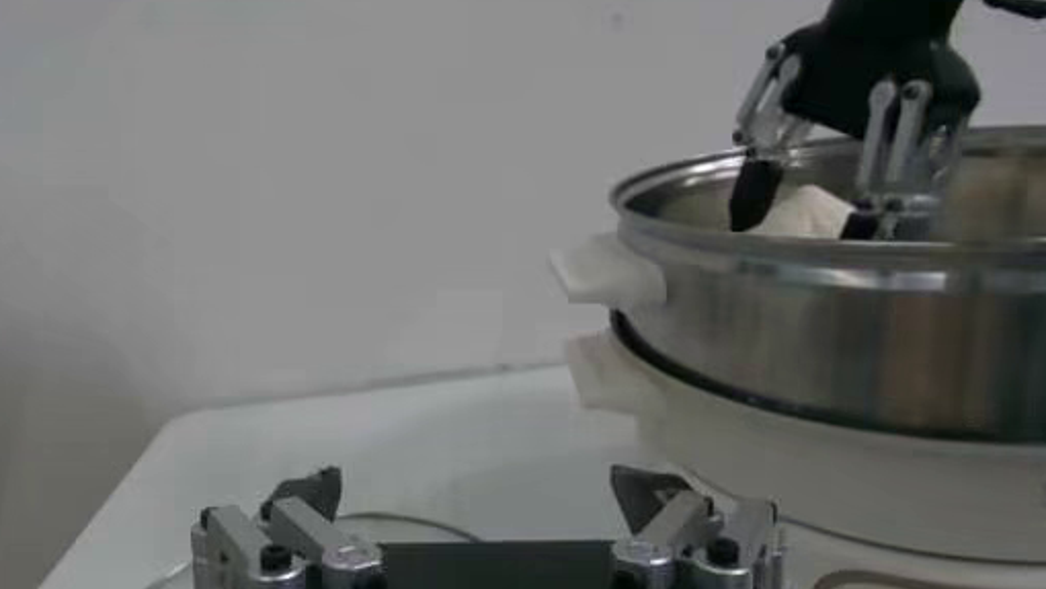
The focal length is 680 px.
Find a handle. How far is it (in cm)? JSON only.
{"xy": [608, 276], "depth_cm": 31.6}
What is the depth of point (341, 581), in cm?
15.4
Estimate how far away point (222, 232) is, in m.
0.66
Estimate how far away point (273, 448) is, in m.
0.61
